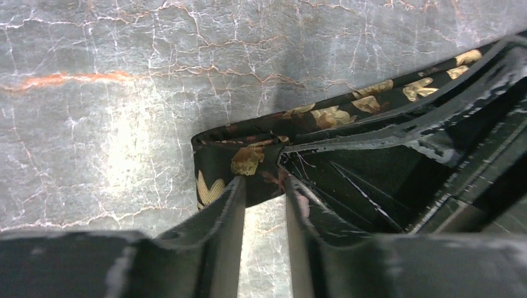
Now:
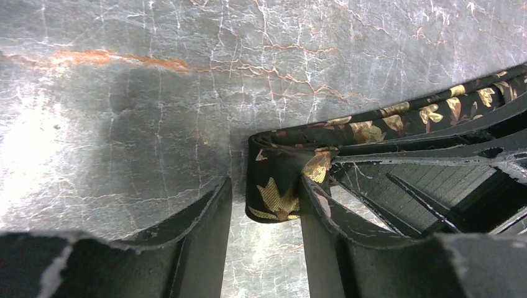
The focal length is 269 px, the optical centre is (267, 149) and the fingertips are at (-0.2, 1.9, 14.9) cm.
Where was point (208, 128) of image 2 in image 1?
[155, 126]
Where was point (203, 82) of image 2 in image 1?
[145, 87]
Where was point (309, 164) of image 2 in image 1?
[236, 160]
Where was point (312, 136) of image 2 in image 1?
[267, 127]
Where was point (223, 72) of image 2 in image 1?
[162, 77]
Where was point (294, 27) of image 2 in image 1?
[229, 24]
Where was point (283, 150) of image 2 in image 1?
[220, 145]
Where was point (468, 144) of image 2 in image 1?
[398, 123]
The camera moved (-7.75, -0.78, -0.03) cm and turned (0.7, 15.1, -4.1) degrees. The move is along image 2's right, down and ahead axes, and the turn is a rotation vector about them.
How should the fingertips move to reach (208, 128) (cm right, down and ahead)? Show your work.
Same point in image 1: (155, 126)
Lens distortion: small
Corrected for the turn = (155, 126) rotated by (-0.7, -15.1, 4.1) degrees = (62, 114)
Disparity in x = 62 - 208 = -146 px
Pixels from centre = 62 - 267 = -205 px
Depth = (focal length * move right - pixels from centre * move ahead) / disparity = (269 * (-7.75) - (-205) * (-0.03)) / (-146) = (-2084.75 - 6.15) / (-146) = -2090.9 / (-146) = 14.3 cm
Right of the camera = (x - centre x) * depth / focal length = (208 - 267) * 14.3 / 269 = -3.1 cm
Down from the camera = (y - centre y) * depth / focal length = (128 - 149) * 14.3 / 269 = -1.1 cm
From the fingertips = (right, down, depth) - fingertips = (-3.1, -1.1, 14.3) - (-0.2, 1.9, 14.9) = (-2.9, -3.0, -0.6) cm
Between the fingers? no
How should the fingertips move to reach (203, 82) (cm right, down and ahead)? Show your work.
Same point in image 1: (145, 87)
Lens distortion: small
Corrected for the turn = (145, 87) rotated by (-0.7, -15.1, 4.1) degrees = (52, 67)
Disparity in x = 52 - 203 = -151 px
Pixels from centre = 52 - 267 = -215 px
Depth = (focal length * move right - pixels from centre * move ahead) / disparity = (269 * (-7.75) - (-215) * (-0.03)) / (-151) = (-2084.75 - 6.45) / (-151) = -2091.2 / (-151) = 13.8 cm
Right of the camera = (x - centre x) * depth / focal length = (203 - 267) * 13.8 / 269 = -3.3 cm
Down from the camera = (y - centre y) * depth / focal length = (82 - 149) * 13.8 / 269 = -3.4 cm
From the fingertips = (right, down, depth) - fingertips = (-3.3, -3.4, 13.8) - (-0.2, 1.9, 14.9) = (-3.1, -5.3, -1.1) cm
Between the fingers? no
